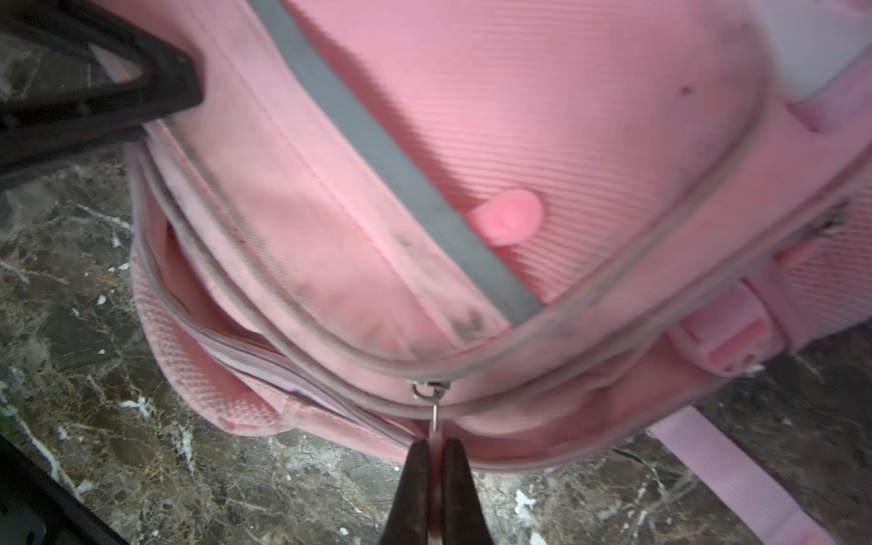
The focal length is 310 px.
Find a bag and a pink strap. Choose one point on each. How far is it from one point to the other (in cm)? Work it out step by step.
Bag: at (540, 205), depth ≈ 8.1 cm
Pink strap: at (737, 479), depth ≈ 16.6 cm
Offset in the image plane ≈ 18.2 cm
Depth offset = 16.6 − 8.1 = 8.5 cm
Total distance = √(offset in the image plane² + depth offset²) = √(18.2² + 8.5²) = 20.1 cm
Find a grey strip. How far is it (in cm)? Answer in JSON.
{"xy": [440, 220], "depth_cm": 8.5}
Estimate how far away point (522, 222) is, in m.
0.082
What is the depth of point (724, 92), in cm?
7.7
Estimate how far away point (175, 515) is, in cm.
21.8
